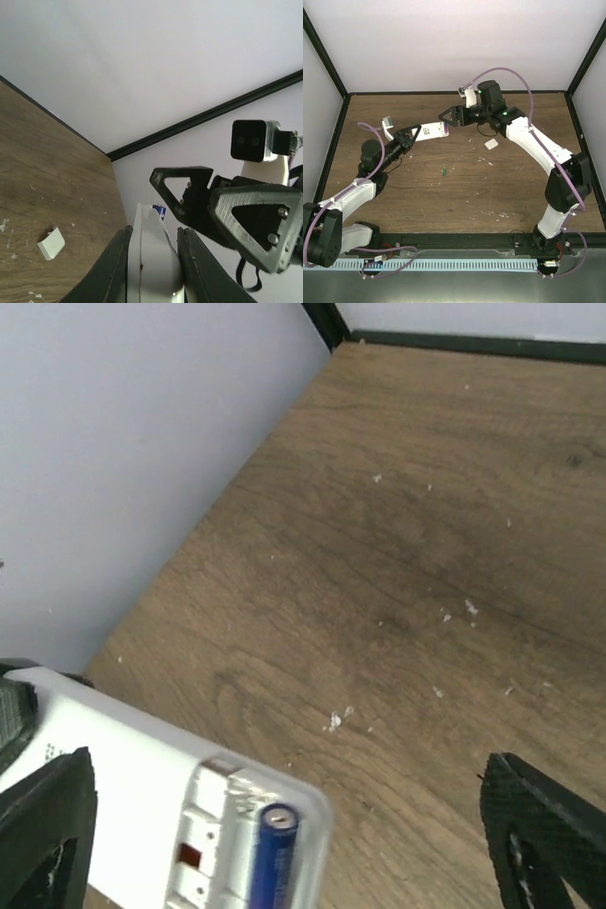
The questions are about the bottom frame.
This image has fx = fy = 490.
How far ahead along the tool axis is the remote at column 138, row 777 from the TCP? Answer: The remote at column 138, row 777 lies ahead of the gripper tips, along the gripper axis, by 2.9 cm.
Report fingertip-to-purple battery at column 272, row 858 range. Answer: The Euclidean distance from the gripper fingertips to the purple battery at column 272, row 858 is 2.6 cm.
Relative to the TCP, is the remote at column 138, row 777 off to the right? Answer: no
